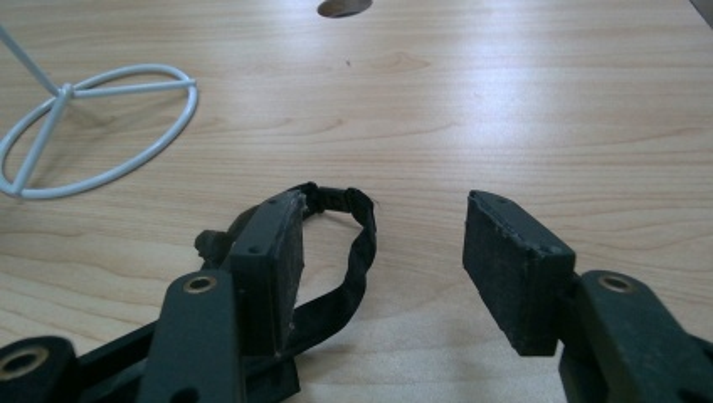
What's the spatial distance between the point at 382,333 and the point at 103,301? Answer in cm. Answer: 12.4 cm
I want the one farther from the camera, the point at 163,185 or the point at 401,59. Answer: the point at 401,59
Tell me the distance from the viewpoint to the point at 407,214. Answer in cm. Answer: 16.7 cm
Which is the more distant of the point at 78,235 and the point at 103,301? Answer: the point at 78,235
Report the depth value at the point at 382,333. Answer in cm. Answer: 13.5 cm
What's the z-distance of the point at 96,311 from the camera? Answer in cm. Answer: 15.7 cm
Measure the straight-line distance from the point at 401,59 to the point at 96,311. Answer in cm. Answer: 22.3 cm
